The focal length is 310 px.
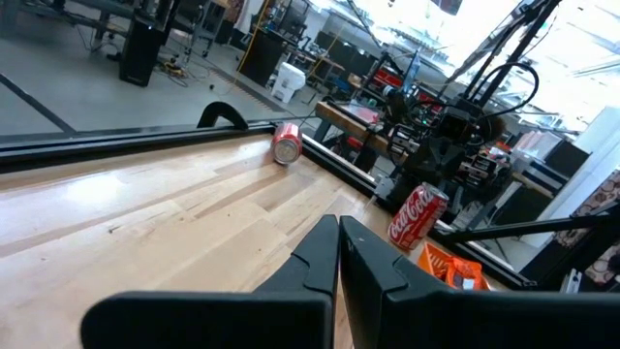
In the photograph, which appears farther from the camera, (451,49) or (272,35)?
(272,35)

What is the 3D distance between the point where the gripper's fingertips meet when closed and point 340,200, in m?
0.548

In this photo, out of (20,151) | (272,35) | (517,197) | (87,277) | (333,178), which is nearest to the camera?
(87,277)

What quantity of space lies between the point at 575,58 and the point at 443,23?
1.767 m

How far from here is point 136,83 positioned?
3.047m

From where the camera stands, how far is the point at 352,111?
6.420ft

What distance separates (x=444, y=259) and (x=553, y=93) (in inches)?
199.58

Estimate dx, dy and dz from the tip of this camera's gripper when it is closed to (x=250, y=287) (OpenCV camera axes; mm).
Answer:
(-74, 95, 214)

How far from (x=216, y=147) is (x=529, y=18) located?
2.220 metres

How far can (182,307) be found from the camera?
0.035 metres

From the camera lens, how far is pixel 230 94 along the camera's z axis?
13.995 ft

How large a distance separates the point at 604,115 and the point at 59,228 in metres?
5.490

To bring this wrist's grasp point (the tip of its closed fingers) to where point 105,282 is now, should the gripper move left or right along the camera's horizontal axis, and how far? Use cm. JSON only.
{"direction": "left", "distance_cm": 17.6}

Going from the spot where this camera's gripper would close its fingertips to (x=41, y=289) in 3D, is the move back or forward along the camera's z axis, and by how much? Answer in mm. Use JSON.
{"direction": "forward", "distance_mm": 113}

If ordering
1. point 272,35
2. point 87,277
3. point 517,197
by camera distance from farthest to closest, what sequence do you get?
point 272,35, point 517,197, point 87,277

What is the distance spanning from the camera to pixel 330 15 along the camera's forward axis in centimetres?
505.0

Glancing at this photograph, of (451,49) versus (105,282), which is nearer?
(105,282)

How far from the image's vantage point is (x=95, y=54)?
10.357ft

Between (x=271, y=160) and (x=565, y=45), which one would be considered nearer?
(x=271, y=160)

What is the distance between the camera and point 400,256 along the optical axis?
7.4 centimetres

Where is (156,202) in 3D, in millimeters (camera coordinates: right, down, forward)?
(-181, 29, 364)

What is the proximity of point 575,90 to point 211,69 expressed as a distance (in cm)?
521.7

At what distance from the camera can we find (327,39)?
16.982ft

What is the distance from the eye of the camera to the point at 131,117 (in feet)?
7.913

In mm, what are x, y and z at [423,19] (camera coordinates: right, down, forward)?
(1716, -2410, 4780)

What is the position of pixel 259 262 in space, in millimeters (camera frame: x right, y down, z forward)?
(-61, 99, 364)

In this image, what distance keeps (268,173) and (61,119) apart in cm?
204.2
